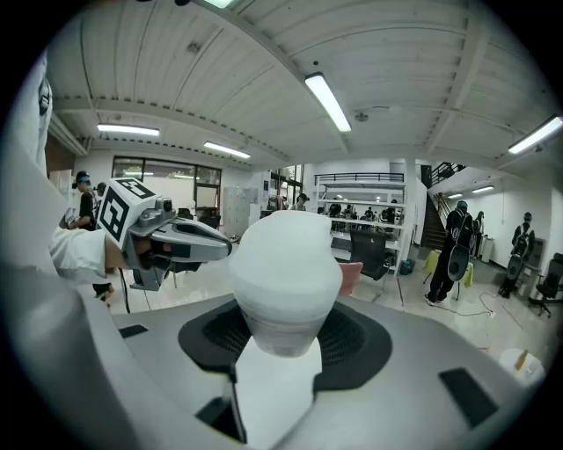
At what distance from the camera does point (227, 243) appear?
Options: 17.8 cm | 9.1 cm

17.8 cm

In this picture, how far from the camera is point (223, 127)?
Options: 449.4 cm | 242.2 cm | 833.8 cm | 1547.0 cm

242.2 cm

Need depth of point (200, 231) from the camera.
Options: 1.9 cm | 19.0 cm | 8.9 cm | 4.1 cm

19.0 cm

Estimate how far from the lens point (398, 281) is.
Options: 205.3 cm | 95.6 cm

205.3 cm

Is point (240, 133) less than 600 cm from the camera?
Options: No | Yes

Yes

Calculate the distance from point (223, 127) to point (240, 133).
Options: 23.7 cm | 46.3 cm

46.3 cm

